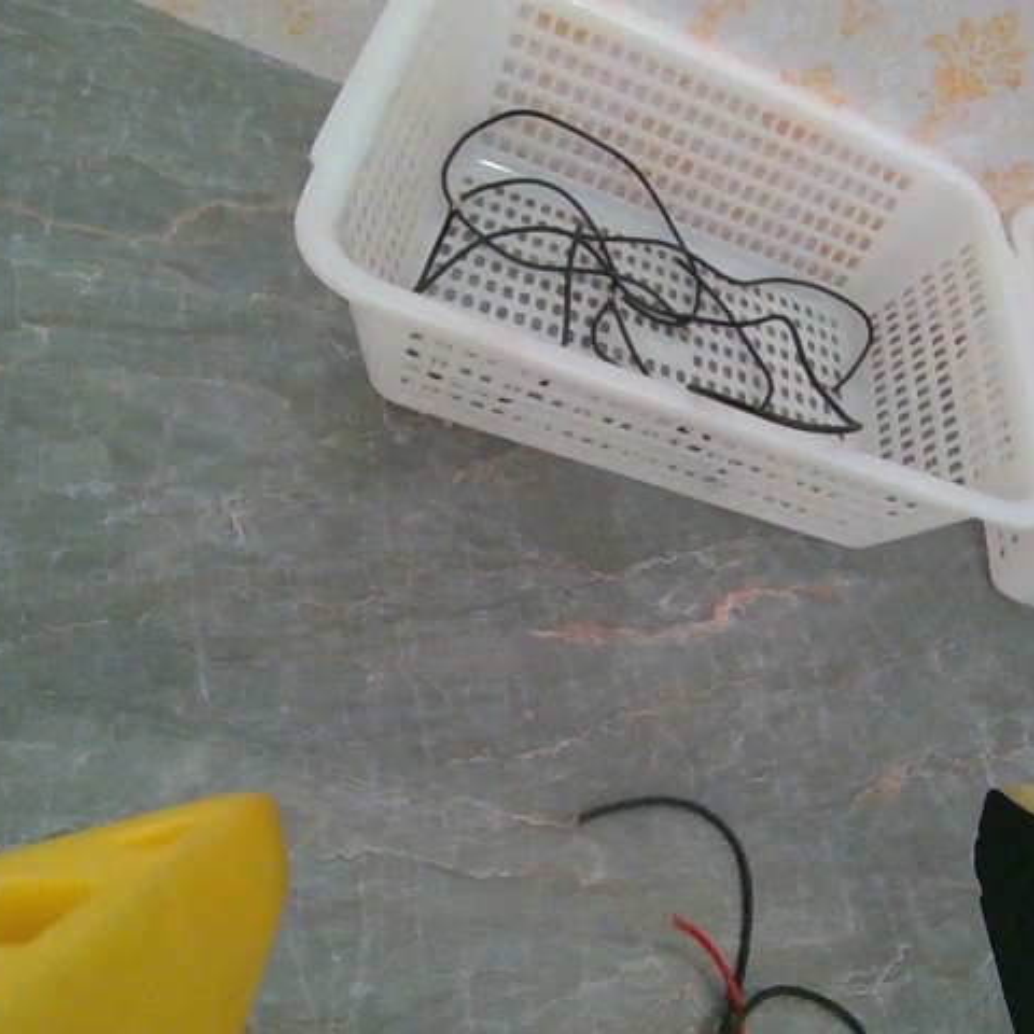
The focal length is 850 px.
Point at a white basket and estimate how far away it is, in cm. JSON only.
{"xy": [780, 184], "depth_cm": 51.2}
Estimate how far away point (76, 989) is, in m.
0.062
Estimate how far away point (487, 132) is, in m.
0.492
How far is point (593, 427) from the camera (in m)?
0.368
